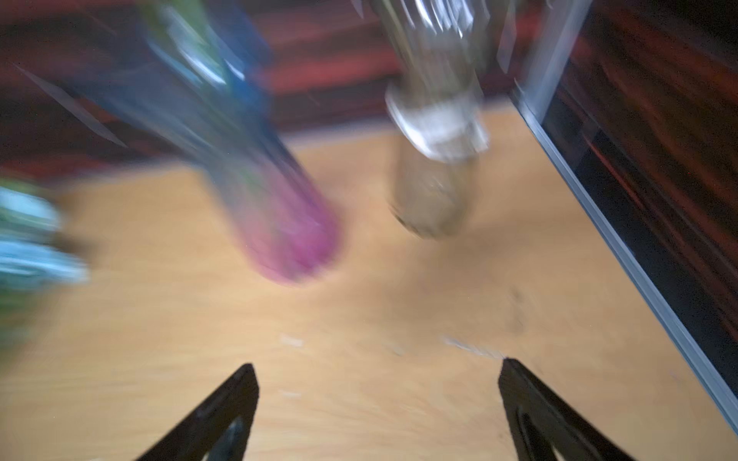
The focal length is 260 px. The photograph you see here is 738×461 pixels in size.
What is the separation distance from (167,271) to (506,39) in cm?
56.4

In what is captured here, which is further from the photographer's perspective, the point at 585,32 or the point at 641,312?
the point at 585,32

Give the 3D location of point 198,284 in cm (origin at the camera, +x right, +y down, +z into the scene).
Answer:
(-21.8, 6.5, 32.1)

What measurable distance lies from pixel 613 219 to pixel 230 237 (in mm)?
503

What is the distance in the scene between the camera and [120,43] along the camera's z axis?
13.48 inches

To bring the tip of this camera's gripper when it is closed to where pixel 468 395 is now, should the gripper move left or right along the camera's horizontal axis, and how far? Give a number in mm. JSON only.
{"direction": "right", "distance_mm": 83}

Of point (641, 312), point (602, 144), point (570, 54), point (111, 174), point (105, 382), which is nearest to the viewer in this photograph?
point (641, 312)

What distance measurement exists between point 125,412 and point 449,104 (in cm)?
40.3

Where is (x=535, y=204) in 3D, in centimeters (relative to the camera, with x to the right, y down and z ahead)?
(20.3, -2.8, 32.3)

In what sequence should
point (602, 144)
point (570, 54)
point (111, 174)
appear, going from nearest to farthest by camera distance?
point (602, 144), point (570, 54), point (111, 174)

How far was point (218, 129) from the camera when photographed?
176 millimetres

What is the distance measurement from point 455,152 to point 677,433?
10.47 inches

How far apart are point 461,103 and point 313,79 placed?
283 millimetres

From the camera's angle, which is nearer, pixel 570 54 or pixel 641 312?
pixel 641 312

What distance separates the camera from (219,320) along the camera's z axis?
29.2 centimetres

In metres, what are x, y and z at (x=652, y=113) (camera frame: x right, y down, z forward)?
(0.305, -0.118, 0.282)

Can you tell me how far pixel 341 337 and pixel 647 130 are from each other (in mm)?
400

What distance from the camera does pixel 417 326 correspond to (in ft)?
0.861

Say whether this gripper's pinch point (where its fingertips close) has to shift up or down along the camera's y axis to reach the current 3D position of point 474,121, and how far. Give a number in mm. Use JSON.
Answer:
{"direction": "up", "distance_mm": 134}

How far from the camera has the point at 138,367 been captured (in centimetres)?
27.5

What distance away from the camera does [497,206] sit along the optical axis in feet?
1.077

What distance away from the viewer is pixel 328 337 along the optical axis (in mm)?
268

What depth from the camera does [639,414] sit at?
0.206 meters

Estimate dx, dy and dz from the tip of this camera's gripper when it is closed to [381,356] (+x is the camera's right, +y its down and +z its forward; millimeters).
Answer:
(8, 66, 157)

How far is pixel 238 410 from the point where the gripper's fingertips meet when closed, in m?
0.048

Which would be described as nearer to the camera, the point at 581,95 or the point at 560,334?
the point at 560,334

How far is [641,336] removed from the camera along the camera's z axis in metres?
0.234
